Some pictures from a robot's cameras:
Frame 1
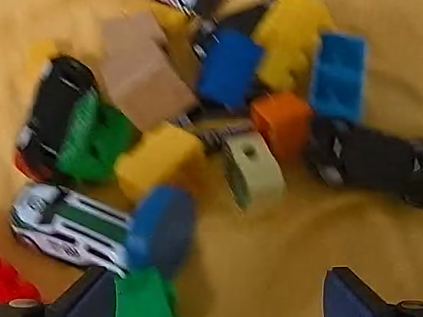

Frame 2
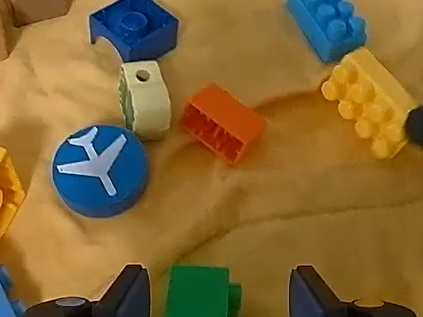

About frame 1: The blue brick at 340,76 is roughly 0.025 meters across.
